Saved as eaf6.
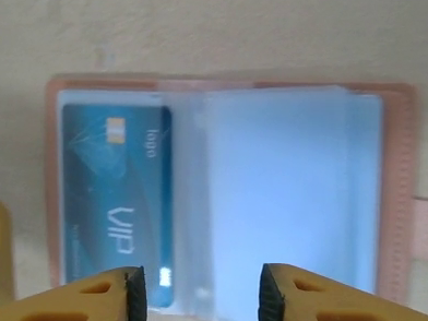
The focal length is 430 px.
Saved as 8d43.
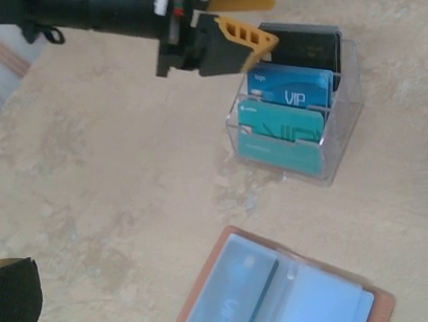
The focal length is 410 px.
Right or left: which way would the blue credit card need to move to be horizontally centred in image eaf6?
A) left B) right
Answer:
B
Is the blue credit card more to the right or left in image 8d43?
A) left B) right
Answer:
B
